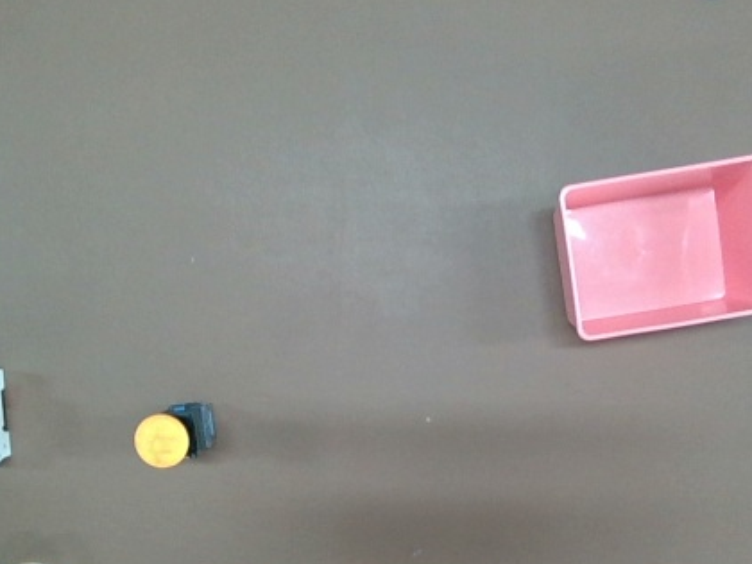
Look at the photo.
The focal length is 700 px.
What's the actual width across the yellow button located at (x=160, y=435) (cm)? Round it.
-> 4 centimeters
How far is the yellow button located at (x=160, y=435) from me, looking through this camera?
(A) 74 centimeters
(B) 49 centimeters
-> (B)
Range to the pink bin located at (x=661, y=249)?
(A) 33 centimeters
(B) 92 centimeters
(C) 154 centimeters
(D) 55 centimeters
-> (D)
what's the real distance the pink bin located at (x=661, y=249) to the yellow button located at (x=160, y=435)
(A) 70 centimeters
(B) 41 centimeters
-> (B)
